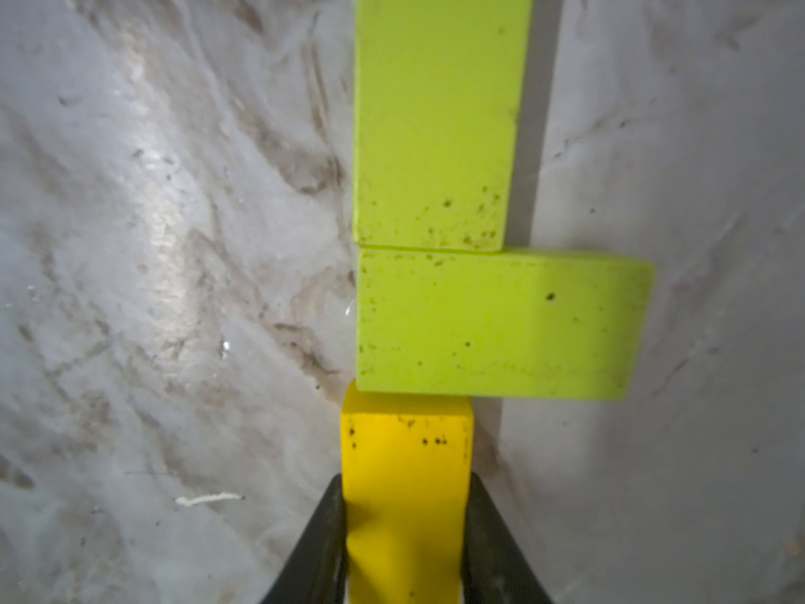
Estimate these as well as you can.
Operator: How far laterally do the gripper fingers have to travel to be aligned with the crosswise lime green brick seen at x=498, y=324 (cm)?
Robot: Close to 1.8 cm to the right.
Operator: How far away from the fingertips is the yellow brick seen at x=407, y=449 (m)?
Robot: Around 0.026 m to the yellow brick seen at x=407, y=449.
